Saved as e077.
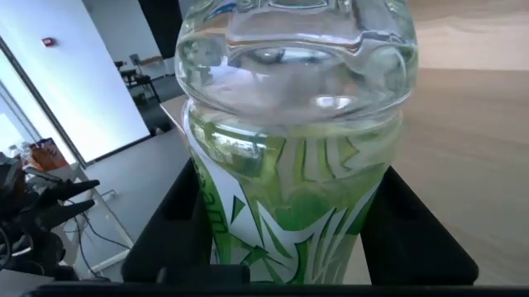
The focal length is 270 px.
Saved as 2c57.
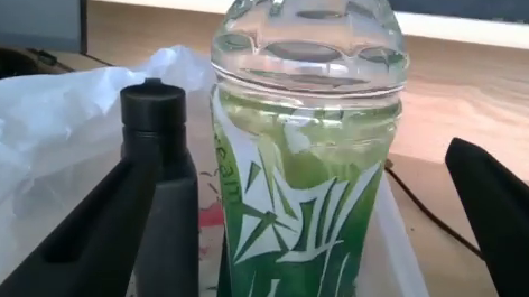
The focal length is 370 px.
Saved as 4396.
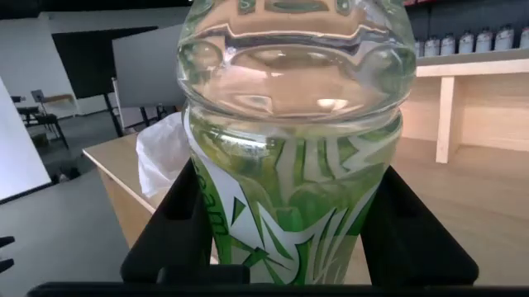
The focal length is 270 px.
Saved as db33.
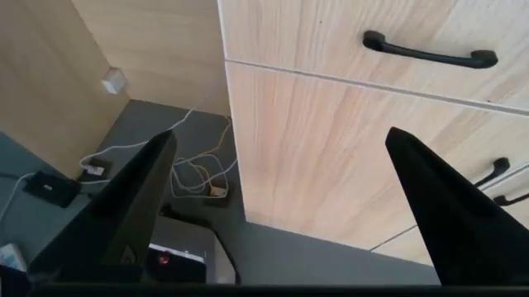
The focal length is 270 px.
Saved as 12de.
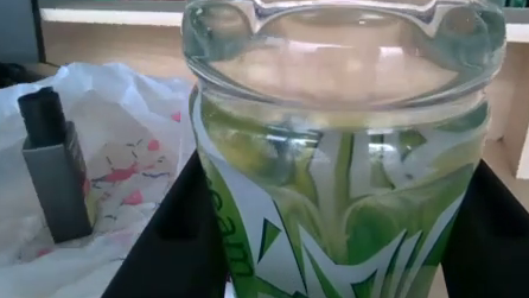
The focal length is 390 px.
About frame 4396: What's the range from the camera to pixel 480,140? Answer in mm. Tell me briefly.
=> Around 503mm.
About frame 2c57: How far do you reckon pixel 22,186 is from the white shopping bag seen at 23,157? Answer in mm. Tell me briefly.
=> approx 13mm
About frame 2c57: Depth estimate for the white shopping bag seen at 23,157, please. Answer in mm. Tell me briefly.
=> Somewhere near 159mm.
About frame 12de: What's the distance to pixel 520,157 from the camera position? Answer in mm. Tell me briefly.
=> Roughly 424mm.
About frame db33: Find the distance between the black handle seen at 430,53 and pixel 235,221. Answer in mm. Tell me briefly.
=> 944mm or so.
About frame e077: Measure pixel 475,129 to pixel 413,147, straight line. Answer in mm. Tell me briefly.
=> Approximately 84mm.
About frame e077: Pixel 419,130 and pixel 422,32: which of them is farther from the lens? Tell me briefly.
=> Farther: pixel 422,32
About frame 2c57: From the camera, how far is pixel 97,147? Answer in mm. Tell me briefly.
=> 202mm, roughly.
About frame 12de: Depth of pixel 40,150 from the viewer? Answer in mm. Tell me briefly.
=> That's 356mm.
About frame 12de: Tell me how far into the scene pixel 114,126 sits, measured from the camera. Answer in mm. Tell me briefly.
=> 470mm or so.
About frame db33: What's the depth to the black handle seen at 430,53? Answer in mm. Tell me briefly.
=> It's 274mm away.
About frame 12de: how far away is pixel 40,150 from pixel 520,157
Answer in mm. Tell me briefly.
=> roughly 494mm
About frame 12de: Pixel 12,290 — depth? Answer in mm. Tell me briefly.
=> Roughly 301mm from the viewpoint.
